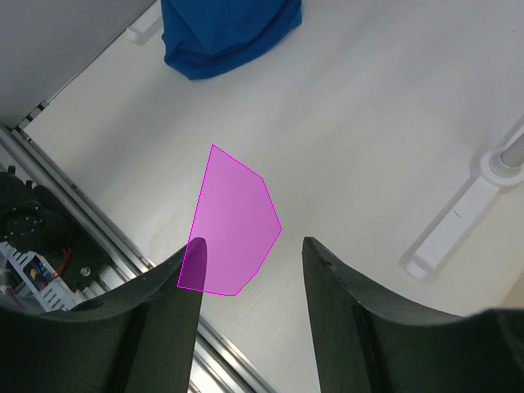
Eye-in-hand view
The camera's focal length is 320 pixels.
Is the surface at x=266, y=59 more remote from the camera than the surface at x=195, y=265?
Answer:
Yes.
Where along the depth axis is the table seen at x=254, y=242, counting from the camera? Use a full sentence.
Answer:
The table seen at x=254, y=242 has a depth from the camera of 45.5 cm.
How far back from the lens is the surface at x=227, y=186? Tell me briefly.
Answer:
The surface at x=227, y=186 is at a depth of 48.8 cm.
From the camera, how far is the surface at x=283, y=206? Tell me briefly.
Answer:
The surface at x=283, y=206 is at a depth of 46.4 cm.
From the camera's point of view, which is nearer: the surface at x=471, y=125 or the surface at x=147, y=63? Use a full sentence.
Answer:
Of the surface at x=471, y=125 and the surface at x=147, y=63, the camera is closer to the surface at x=471, y=125.
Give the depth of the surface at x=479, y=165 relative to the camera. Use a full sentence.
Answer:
From where the picture was taken, the surface at x=479, y=165 is about 41.7 cm away.
